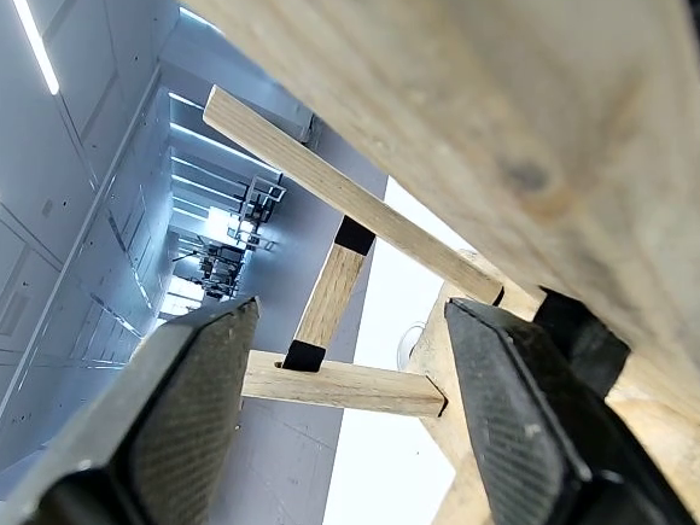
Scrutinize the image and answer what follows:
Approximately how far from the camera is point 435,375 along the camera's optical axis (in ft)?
0.916

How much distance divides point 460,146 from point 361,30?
2.3 centimetres

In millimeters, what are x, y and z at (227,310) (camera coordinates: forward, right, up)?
(86, -29, -12)

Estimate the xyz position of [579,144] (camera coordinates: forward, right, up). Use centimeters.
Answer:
(5.5, 3.5, 1.8)

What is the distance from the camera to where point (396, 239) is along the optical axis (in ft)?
0.733

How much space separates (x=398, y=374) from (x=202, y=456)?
8.87 inches

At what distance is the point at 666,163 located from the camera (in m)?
0.058

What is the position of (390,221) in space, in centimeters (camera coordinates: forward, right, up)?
(22.0, 2.4, 2.4)

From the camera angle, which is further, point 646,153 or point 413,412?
point 413,412

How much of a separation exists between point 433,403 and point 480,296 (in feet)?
0.283

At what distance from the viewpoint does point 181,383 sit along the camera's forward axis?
0.205 ft

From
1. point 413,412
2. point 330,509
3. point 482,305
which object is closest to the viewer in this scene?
point 482,305

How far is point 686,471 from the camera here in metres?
0.131

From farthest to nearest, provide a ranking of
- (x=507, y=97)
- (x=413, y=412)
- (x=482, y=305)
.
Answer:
(x=413, y=412) > (x=482, y=305) > (x=507, y=97)

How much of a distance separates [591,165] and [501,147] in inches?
0.58

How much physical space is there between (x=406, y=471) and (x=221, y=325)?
0.855 ft

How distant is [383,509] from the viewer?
28.8 centimetres

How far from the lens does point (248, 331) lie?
3.82 inches

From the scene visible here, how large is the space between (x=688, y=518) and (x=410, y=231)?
0.190 meters

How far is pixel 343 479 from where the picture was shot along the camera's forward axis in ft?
1.166

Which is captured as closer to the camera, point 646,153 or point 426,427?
point 646,153

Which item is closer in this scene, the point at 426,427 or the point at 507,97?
the point at 507,97

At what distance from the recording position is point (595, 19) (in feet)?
0.151
